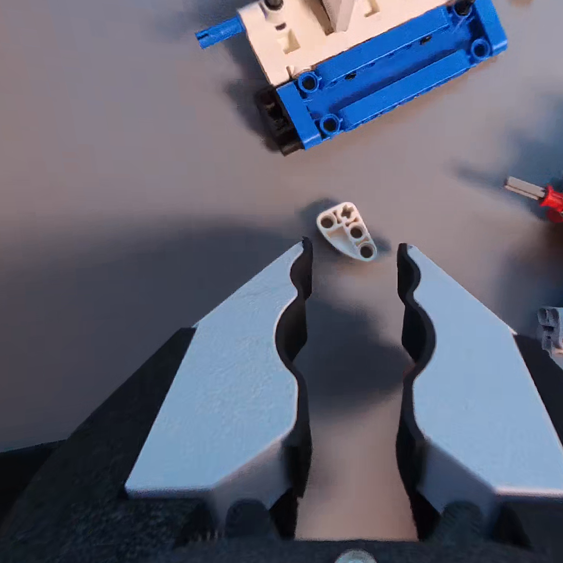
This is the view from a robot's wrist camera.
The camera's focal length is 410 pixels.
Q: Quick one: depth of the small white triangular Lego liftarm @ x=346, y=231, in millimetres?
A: From the viewpoint of this photo, the small white triangular Lego liftarm @ x=346, y=231 is 150 millimetres away.
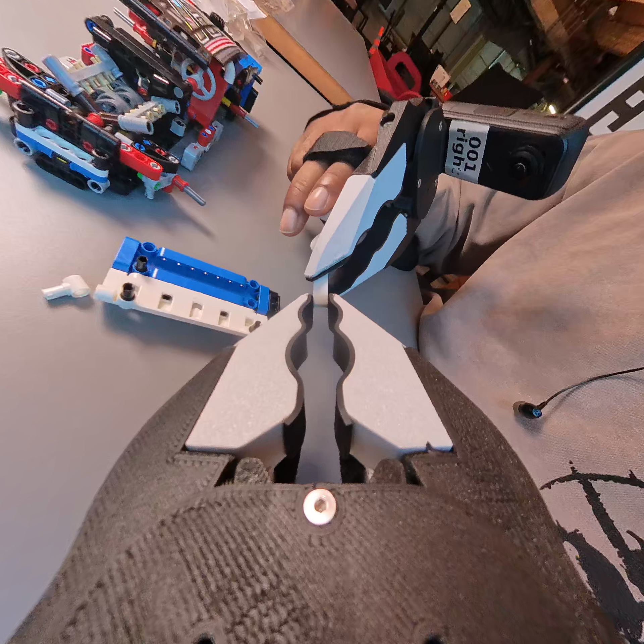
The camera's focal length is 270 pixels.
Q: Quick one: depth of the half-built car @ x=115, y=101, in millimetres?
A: From the viewpoint of this photo, the half-built car @ x=115, y=101 is 158 millimetres away.
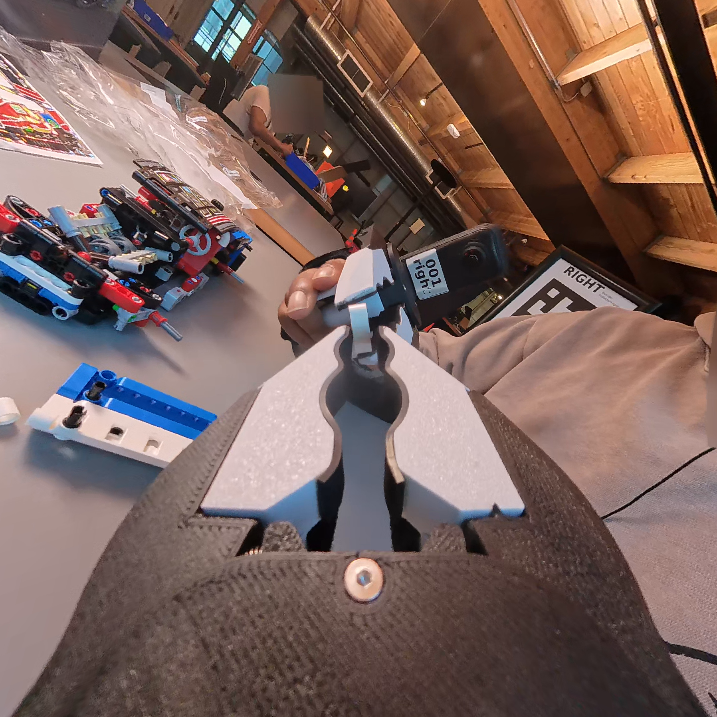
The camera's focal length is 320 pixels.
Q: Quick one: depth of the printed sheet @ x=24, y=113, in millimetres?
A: From the viewpoint of this photo, the printed sheet @ x=24, y=113 is 290 millimetres away.
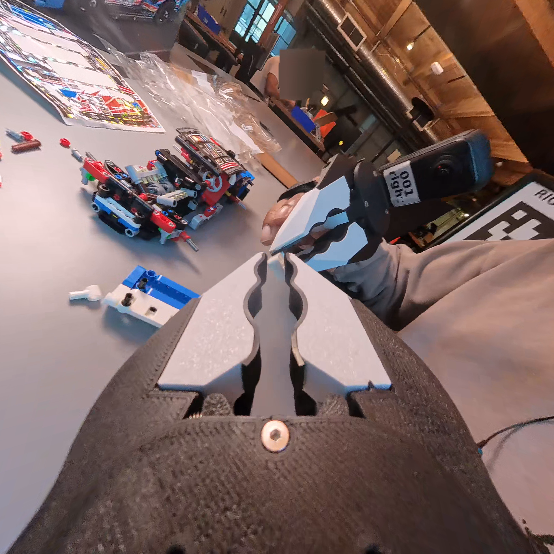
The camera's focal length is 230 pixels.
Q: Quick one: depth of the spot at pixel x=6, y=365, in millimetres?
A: From the viewpoint of this photo, the spot at pixel x=6, y=365 is 113 millimetres away.
